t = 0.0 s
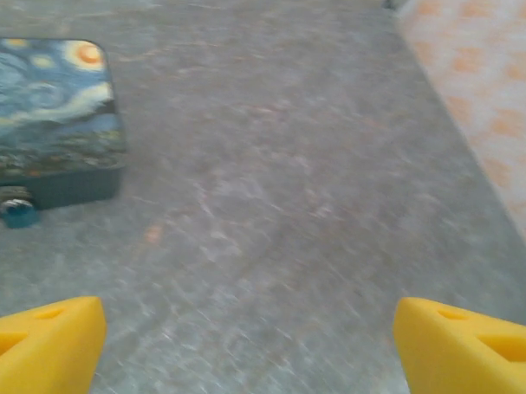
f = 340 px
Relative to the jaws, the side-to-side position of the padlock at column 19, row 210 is 18.4 centimetres to the left.
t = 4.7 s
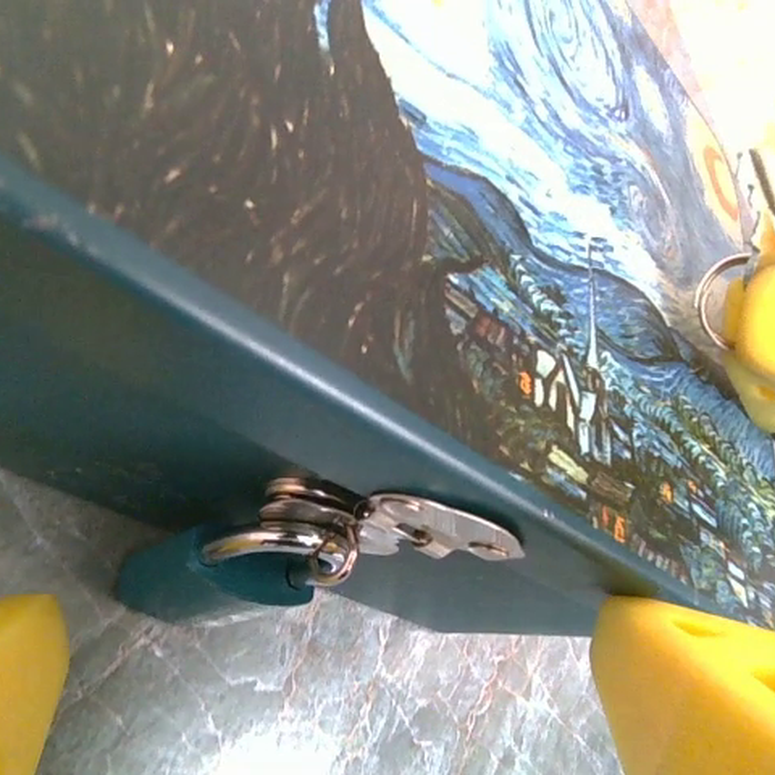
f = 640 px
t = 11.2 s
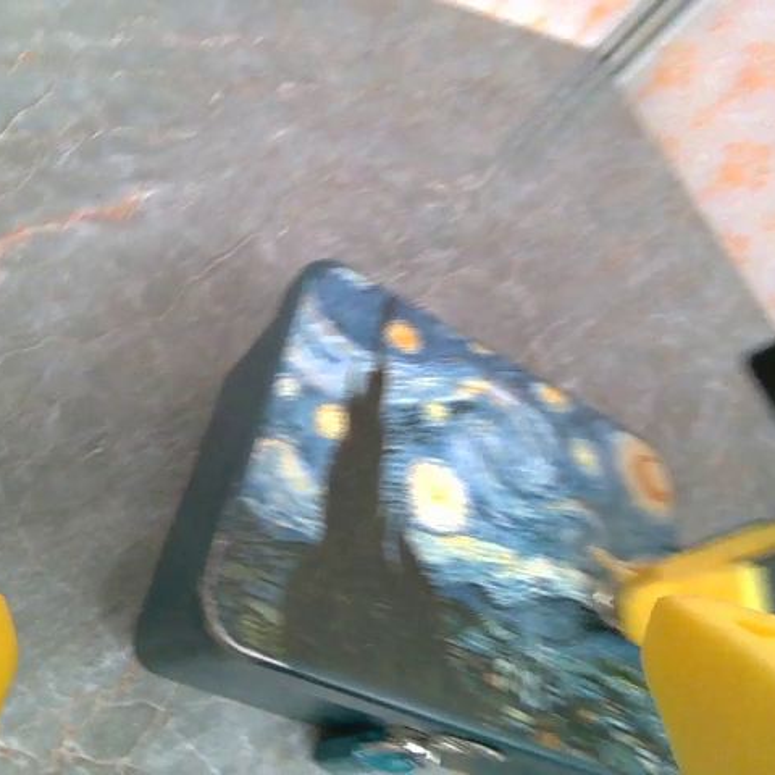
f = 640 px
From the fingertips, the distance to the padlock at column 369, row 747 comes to 12.5 centimetres.
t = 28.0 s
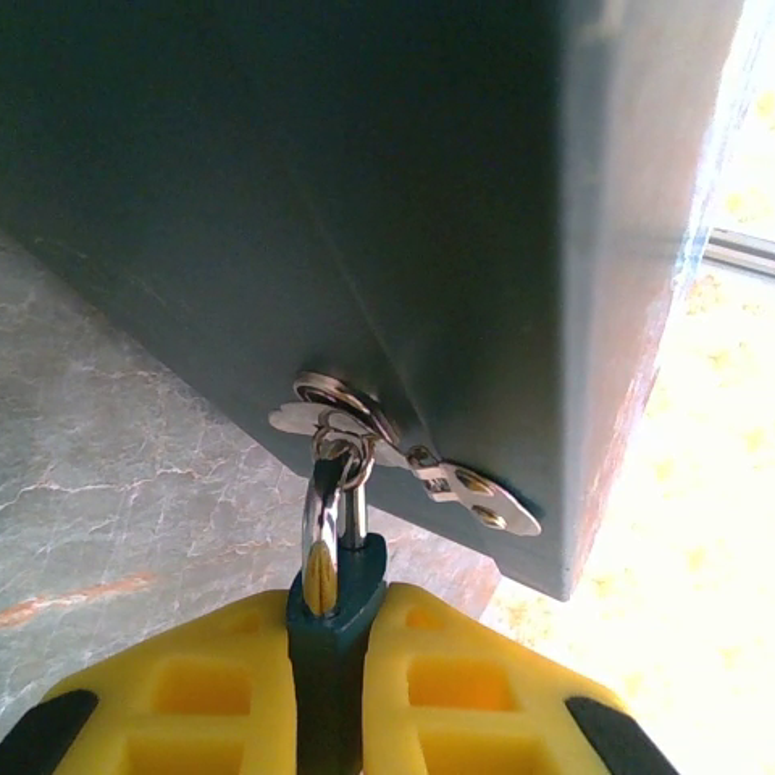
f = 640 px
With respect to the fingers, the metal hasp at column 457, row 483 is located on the right.
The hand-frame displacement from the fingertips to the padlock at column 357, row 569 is 0.4 centimetres to the right, 1.4 centimetres up and 0.4 centimetres back.
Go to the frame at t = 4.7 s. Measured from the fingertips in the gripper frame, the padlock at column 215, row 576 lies 1.6 centimetres to the left, 0.9 centimetres up and 0.0 centimetres back.
